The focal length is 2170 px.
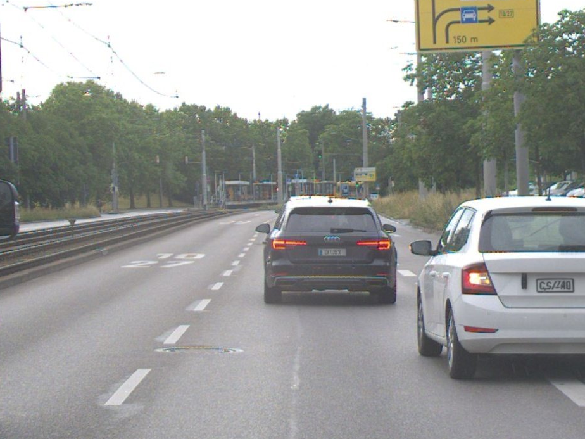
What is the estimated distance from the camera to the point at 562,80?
51453 mm

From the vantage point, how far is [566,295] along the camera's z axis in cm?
1595

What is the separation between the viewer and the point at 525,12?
56461 millimetres

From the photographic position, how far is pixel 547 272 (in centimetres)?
1604

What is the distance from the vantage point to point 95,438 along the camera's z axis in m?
13.2

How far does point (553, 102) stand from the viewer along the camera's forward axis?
5379cm

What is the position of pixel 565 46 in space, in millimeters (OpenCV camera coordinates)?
(6559, -4115, 52032)

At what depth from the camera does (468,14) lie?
56.6 m

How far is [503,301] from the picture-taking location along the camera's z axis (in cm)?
1616

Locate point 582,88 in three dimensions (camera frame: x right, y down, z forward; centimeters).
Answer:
(688, -308, 5136)

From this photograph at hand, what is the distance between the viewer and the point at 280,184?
27768mm
